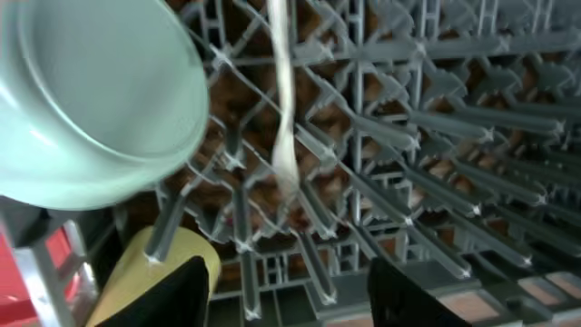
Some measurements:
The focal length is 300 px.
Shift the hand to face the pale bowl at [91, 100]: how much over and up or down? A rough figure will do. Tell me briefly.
It needs 7 centimeters left and 5 centimeters up.
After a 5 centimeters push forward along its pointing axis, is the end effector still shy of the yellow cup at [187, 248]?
Yes.
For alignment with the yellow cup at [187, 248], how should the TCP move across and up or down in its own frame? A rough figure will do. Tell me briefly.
It's 7 centimeters left and 8 centimeters down.
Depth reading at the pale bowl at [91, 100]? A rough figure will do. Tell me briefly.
Roughly 11 centimeters.
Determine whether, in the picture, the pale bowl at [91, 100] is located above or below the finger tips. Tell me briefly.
The pale bowl at [91, 100] appears above the finger tips in the picture.
